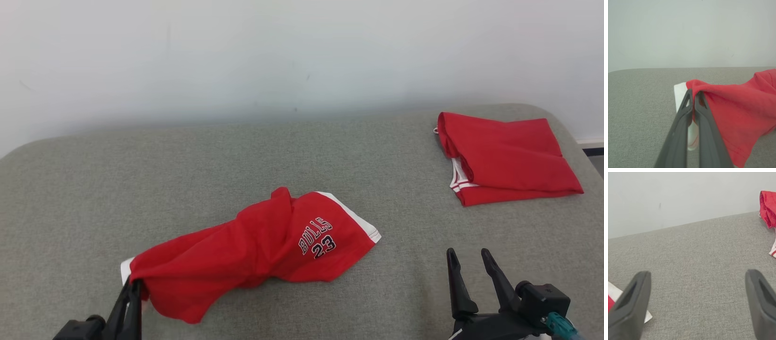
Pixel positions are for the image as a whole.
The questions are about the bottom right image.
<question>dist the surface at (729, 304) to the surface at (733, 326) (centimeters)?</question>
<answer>2.9 centimeters</answer>
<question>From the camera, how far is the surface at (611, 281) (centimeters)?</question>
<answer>33.5 centimeters</answer>
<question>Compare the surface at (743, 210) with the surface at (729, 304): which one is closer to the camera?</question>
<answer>the surface at (729, 304)</answer>
